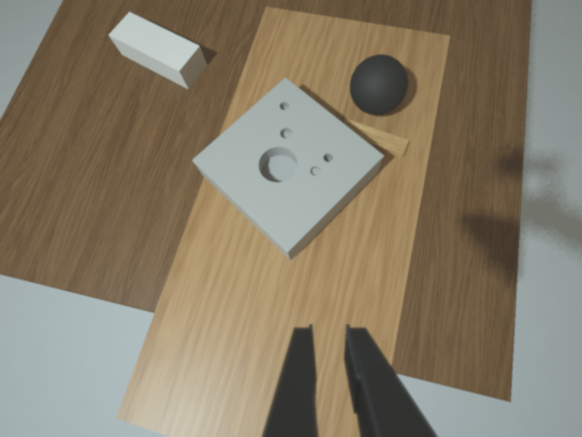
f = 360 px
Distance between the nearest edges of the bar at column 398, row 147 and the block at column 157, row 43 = 20.4 cm
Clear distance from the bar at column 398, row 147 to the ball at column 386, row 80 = 1.3 cm
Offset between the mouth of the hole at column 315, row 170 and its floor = 0.5 cm
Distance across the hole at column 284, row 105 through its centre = 1.1 cm
